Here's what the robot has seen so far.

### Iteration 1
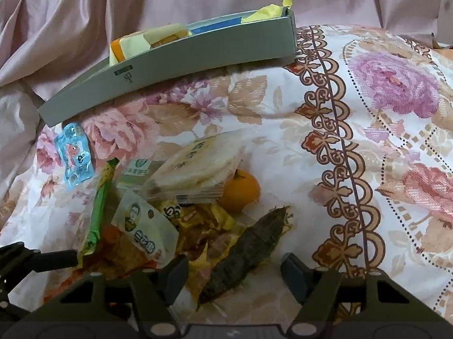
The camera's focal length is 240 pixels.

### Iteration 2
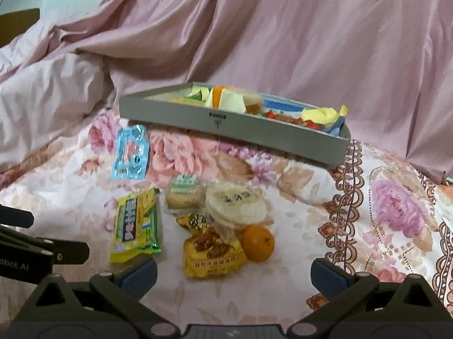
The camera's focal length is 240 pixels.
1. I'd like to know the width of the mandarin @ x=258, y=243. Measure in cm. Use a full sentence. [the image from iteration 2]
The mandarin @ x=258, y=243 measures 3.6 centimeters across.
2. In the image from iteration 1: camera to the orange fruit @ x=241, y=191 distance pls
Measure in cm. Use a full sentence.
The orange fruit @ x=241, y=191 appears at a camera distance of 17.6 centimeters.
